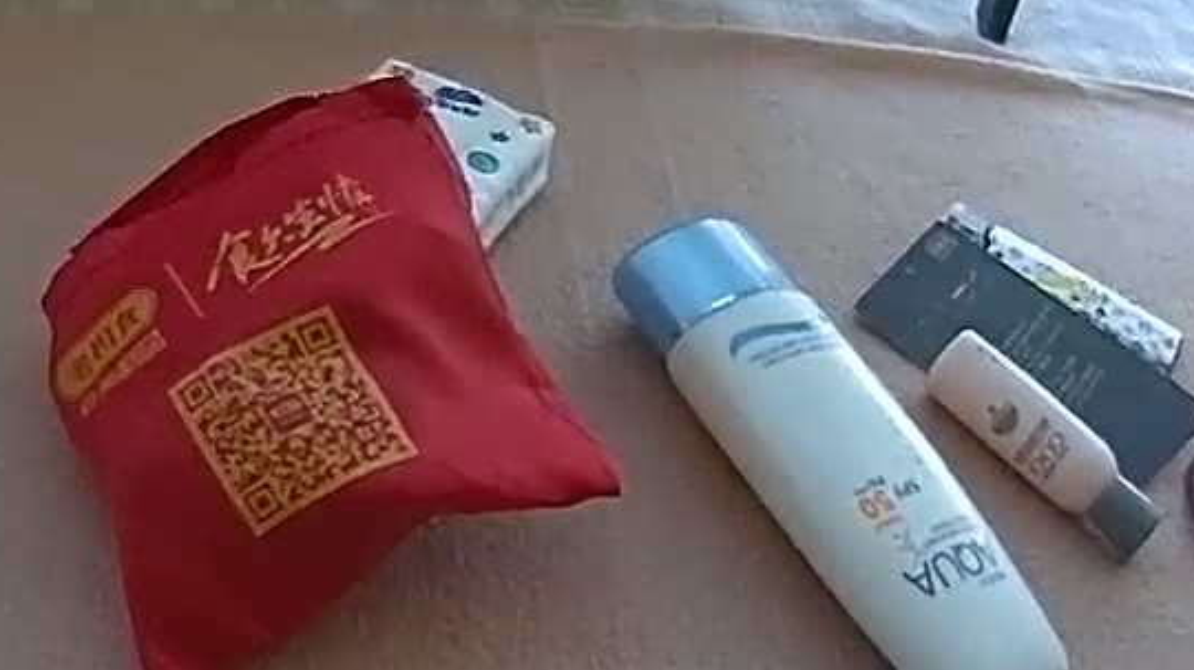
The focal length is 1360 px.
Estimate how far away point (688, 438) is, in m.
0.325
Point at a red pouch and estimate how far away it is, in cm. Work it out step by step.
Position in the image: (288, 359)
Edges: (94, 476), (490, 273)
Apparent size = √((490 - 94)² + (476 - 273)²) = 445 px
Real size ≈ 9.1 cm
Distance from the camera = focal length × real size / apparent size = 1360 × 9.1 / 445 = 27.8 cm
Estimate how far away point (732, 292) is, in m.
0.316
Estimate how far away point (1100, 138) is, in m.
0.428
